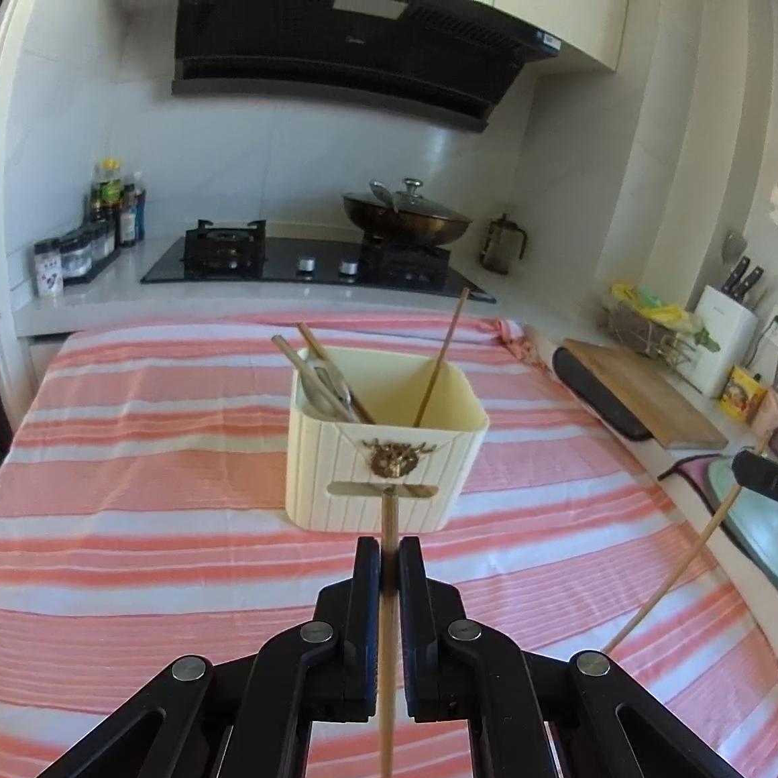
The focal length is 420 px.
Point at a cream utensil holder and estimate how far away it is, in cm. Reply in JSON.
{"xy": [341, 467], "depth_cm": 32.1}
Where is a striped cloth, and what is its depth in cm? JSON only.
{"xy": [136, 540], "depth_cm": 31.0}
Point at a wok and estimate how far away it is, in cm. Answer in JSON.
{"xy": [408, 219], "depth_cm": 78.4}
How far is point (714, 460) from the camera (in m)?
0.489
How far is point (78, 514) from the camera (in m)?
0.310
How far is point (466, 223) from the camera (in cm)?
85.5
